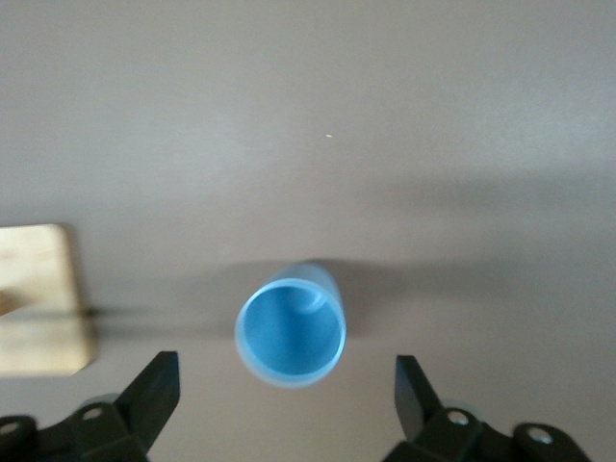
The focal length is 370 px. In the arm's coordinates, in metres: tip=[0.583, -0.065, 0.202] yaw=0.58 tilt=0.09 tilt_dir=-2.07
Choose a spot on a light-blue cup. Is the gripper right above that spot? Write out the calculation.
Light-blue cup: at (290, 326)
Where the gripper would land: (316, 273)
Offset right in the picture ≈ -0.025 m
Offset up in the picture ≈ -0.047 m
Picture right, in the arm's axes = (cos(yaw), sin(yaw)) = (cos(0.58), sin(0.58)) = (0.836, 0.548)
Picture up, in the arm's axes = (-sin(yaw), cos(yaw)) = (-0.548, 0.836)
Move = offset right * picture right + offset up * picture up = -0.025 * (0.836, 0.548) + (-0.047) * (-0.548, 0.836) = (0.005, -0.053) m
New position = tip + move = (0.583, -0.065) + (0.005, -0.053) = (0.588, -0.118) m
Distance to move = sqrt(0.005^2 + (-0.053)^2) = 0.053 m
Lined up (within 0.02 m)? 0.053 >= 0.02, so no
